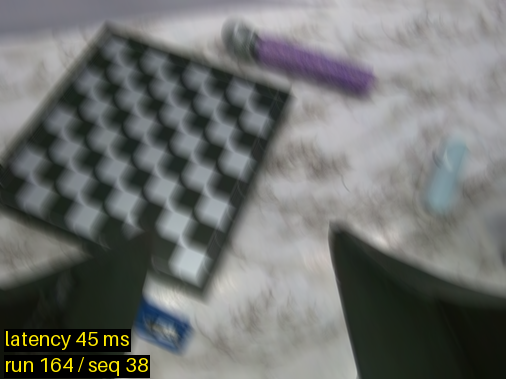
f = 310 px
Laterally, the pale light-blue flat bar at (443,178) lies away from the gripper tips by 24.9 centimetres to the right.
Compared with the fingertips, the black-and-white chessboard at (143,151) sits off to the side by 14.4 centimetres to the left.
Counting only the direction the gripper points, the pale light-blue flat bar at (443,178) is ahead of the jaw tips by 18.7 centimetres.
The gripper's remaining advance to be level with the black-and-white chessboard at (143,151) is 22.9 centimetres.
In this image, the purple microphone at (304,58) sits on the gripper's right.
